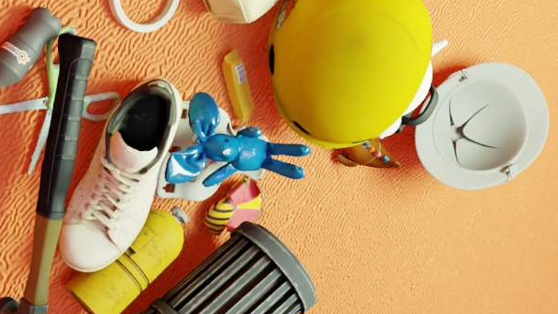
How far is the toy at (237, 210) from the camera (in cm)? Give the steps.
Edges: (209, 231), (260, 190)
Actual span parallel to the image plane ~ 8.7 cm
Span in pixels = sqrt((260 - 209)**2 + (231 - 190)**2) = 65 px
Focal length ~ 860 px
Distance from the camera = focal length * actual span / span in pixels = 860 * 8.7 / 65 = 115.1 cm
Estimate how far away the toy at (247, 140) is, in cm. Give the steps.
Edges: (172, 152), (310, 151)
Actual span parallel to the image plane ~ 16.4 cm
Span in pixels = sqrt((310 - 172)**2 + (152 - 151)**2) = 138 px
Distance from the camera = focal length * actual span / span in pixels = 860 * 16.4 / 138 = 102.2 cm
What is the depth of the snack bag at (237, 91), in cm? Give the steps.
Edges: (229, 51), (247, 122)
Actual span parallel to the image plane ~ 9.3 cm
Span in pixels = sqrt((247 - 229)**2 + (122 - 51)**2) = 73 px
Distance from the camera = focal length * actual span / span in pixels = 860 * 9.3 / 73 = 109.6 cm
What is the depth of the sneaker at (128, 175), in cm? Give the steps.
Edges: (168, 81), (77, 271)
Actual span parallel to the image plane ~ 23.6 cm
Span in pixels = sqrt((168 - 77)**2 + (271 - 81)**2) = 211 px
Distance from the camera = focal length * actual span / span in pixels = 860 * 23.6 / 211 = 96.2 cm
